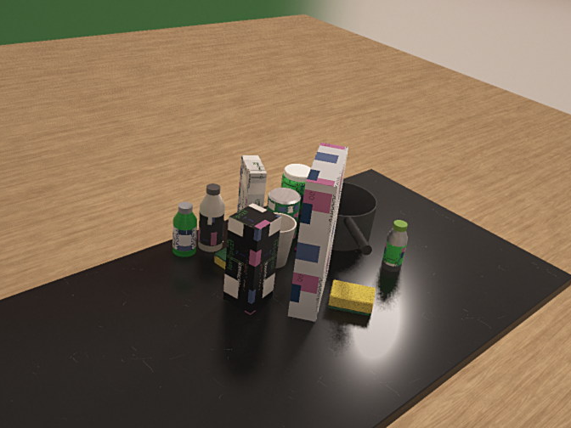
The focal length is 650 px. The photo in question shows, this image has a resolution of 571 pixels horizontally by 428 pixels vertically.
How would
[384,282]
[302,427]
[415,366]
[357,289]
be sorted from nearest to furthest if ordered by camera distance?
[302,427]
[415,366]
[357,289]
[384,282]

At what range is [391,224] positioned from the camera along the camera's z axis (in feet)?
5.341

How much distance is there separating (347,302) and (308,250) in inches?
6.80

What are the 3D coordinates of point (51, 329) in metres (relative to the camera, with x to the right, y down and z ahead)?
(-0.419, 0.207, 1.183)

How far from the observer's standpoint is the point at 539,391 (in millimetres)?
2496

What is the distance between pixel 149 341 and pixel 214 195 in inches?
13.94

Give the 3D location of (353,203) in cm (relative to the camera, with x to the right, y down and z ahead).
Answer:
(16.9, -2.6, 160.9)

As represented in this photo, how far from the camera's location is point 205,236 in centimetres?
142.5

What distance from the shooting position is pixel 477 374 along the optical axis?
255.1 centimetres

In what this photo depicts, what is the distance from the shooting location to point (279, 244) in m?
1.375

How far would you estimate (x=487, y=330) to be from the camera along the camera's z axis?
129.8cm

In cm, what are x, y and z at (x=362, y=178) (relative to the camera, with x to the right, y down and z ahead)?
(21.9, -10.0, 183.5)

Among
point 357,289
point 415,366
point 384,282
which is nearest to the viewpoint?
point 415,366

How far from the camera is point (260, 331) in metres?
1.230

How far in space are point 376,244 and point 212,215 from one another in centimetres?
40.8

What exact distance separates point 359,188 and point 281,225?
0.857 feet

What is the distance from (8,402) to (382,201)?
1.035 meters

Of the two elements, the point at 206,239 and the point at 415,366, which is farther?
the point at 206,239

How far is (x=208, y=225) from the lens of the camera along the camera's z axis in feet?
4.622

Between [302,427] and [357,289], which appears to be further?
[357,289]

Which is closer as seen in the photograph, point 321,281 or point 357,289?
point 321,281

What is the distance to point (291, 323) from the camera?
125.8 cm

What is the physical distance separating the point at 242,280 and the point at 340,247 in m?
0.329
